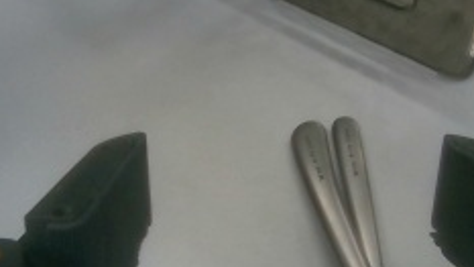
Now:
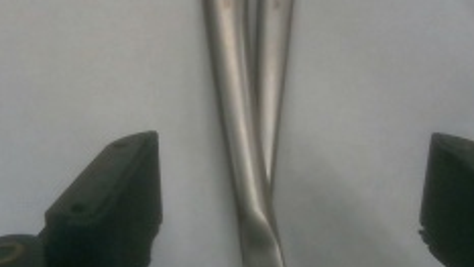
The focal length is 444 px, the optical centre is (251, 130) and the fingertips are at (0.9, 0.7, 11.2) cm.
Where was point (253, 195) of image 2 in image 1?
out of view
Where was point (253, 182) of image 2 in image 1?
out of view
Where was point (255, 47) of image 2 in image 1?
[347, 204]
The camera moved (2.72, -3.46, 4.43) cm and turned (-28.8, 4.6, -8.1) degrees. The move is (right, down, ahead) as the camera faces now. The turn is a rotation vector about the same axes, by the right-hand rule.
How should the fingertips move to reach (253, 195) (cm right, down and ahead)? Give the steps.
Match in image 1: out of view, so can't triangulate
Depth by eye ≈ 13.1 cm
Right of the camera = (x − centre x) × depth / focal length = (253 − 251) × 13.1 / 444 = 0.1 cm
Down from the camera = (y − centre y) × depth / focal length = (195 − 130) × 13.1 / 444 = 1.9 cm
From the fingertips = (right, down, depth) − fingertips = (0.1, 1.9, 13.1) − (0.9, 0.7, 11.2) = (-0.8, 1.2, 1.9) cm
Between the fingers? maybe
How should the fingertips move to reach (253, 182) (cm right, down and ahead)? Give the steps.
Match in image 1: out of view, so can't triangulate
Depth by eye ≈ 13.3 cm
Right of the camera = (x − centre x) × depth / focal length = (253 − 251) × 13.3 / 444 = 0.1 cm
Down from the camera = (y − centre y) × depth / focal length = (182 − 130) × 13.3 / 444 = 1.6 cm
From the fingertips = (right, down, depth) − fingertips = (0.1, 1.6, 13.3) − (0.9, 0.7, 11.2) = (-0.8, 0.9, 2.1) cm
Between the fingers? no
